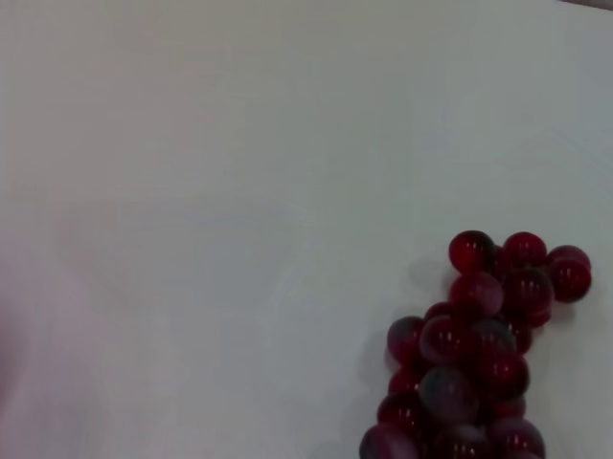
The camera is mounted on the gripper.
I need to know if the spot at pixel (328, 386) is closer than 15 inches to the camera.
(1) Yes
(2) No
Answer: 1
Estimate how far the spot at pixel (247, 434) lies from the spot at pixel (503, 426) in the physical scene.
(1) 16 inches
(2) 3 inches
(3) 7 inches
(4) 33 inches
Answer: 2
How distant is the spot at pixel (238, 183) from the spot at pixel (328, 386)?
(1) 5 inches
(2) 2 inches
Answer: 1
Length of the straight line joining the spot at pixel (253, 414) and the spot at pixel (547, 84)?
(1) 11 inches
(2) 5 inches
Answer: 1
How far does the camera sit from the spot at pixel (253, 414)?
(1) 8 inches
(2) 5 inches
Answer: 1
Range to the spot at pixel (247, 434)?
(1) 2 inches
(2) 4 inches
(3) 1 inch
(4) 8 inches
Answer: 4
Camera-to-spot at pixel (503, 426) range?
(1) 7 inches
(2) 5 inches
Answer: 1
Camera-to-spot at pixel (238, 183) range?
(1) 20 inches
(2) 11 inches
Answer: 2
